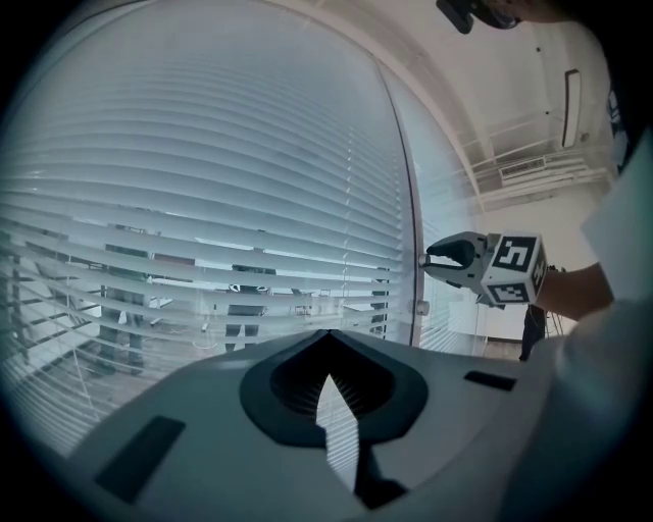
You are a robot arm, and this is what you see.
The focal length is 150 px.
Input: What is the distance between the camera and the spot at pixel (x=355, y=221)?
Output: Close to 22.8 cm.
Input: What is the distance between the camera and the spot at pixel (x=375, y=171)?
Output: Close to 26.9 cm.
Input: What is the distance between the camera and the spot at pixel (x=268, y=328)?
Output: Close to 14.9 cm.
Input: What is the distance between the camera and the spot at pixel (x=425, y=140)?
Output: Close to 49.1 cm.
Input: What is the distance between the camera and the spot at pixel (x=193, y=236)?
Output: Close to 11.6 cm.
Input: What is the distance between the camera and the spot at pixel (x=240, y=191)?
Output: Close to 14.2 cm.
